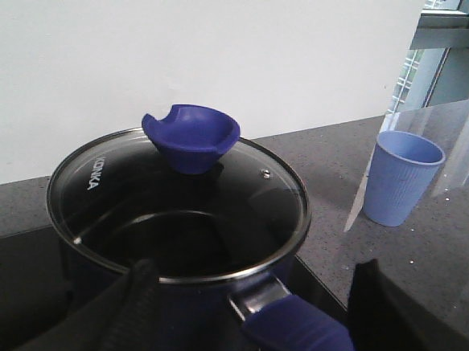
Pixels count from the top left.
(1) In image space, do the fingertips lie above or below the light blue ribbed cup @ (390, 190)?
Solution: In the picture, the fingertips are below the light blue ribbed cup @ (390, 190).
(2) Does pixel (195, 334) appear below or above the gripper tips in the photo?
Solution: Pixel (195, 334) appears below the gripper tips in the photo.
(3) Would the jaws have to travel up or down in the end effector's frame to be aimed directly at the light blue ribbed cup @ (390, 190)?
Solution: Shift down.
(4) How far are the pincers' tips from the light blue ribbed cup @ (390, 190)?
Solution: It's 39.8 cm.
